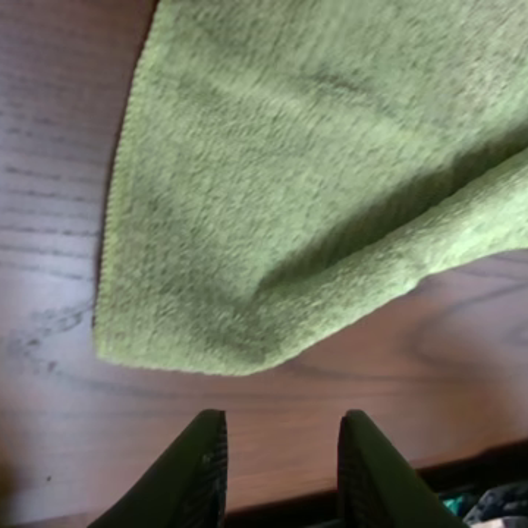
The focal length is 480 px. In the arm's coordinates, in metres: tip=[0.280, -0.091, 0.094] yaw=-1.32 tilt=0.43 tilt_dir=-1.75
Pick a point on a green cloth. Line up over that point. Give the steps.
Green cloth: at (370, 140)
Going straight down, the gripper lands at: (165, 195)
Offset right in the picture ≈ 0.085 m
Offset up in the picture ≈ 0.010 m
Picture right, in the arm's axes = (cos(yaw), sin(yaw)) = (cos(-1.32), sin(-1.32)) = (0.248, -0.969)
Picture up, in the arm's axes = (-sin(yaw), cos(yaw)) = (0.969, 0.248)
Move = offset right * picture right + offset up * picture up = 0.085 * (0.248, -0.969) + 0.010 * (0.969, 0.248) = (0.031, -0.080) m
New position = tip + move = (0.280, -0.091) + (0.031, -0.080) = (0.311, -0.171) m
Distance to move = sqrt(0.031^2 + (-0.080)^2) = 0.086 m
Lined up to begin with (within 0.02 m)? 0.086 >= 0.02, so no
